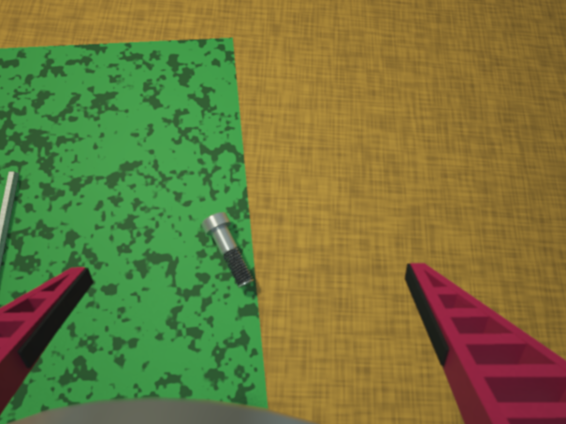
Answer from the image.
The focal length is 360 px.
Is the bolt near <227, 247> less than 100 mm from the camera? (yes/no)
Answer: no
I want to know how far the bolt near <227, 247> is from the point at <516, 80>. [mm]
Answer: approx. 236 mm
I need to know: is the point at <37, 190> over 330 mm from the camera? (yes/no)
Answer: no
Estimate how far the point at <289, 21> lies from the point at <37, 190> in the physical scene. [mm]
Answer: approx. 200 mm
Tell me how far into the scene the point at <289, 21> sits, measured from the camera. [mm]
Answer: approx. 260 mm
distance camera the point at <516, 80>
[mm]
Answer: approx. 256 mm
